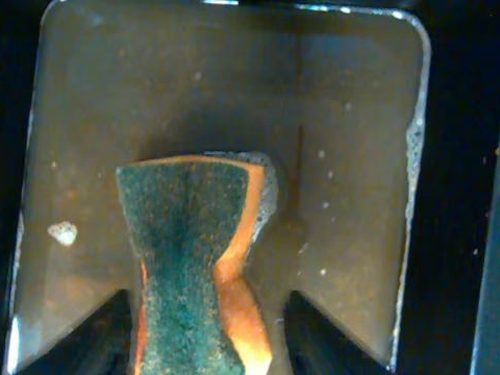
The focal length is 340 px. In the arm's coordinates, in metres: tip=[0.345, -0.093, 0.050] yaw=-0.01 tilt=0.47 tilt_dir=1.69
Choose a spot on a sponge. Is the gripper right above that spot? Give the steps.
Sponge: pixel (183, 229)
Going straight down, the gripper lands at: (206, 298)
Error right in the image ≈ -0.008 m
Error up in the image ≈ 0.021 m
Image right, in the arm's axes = (cos(yaw), sin(yaw)) = (cos(-0.01), sin(-0.01)) = (1.000, -0.010)
Image up, in the arm's axes = (-sin(yaw), cos(yaw)) = (0.010, 1.000)
Move = error right · image right + error up · image up = -0.008 · (1.000, -0.010) + 0.021 · (0.010, 1.000) = (-0.008, 0.021) m
New position = tip + move = (0.345, -0.093) + (-0.008, 0.021) = (0.337, -0.072) m
Length of the move = √((-0.008)² + 0.021²) = 0.022 m
Lined up (within 0.02 m)? 0.022 ≥ 0.02, so no
